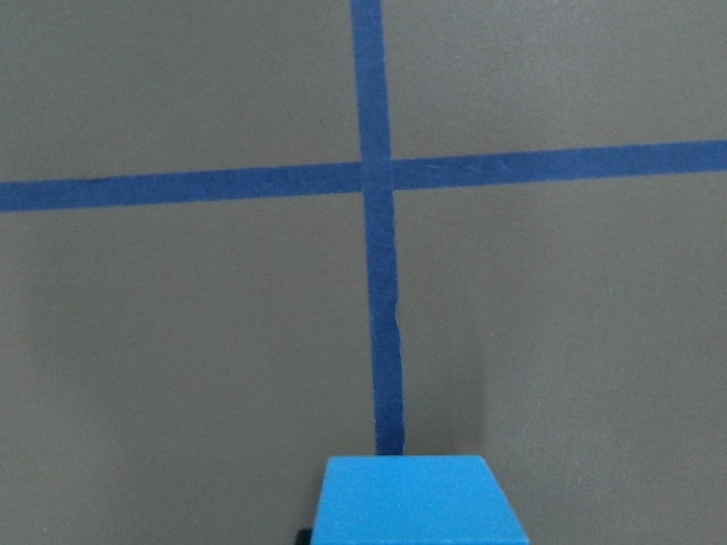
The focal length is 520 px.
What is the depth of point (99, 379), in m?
0.180
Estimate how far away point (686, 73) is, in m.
0.169
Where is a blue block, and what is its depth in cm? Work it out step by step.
Location: (379, 500)
Endpoints: (320, 500), (506, 500)
Apparent size = 506 − 320 = 186 px
Real size ≈ 4.8 cm
Depth = focal length × real size / apparent size = 520 × 4.8 / 186 = 13.4 cm
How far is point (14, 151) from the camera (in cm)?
17.7
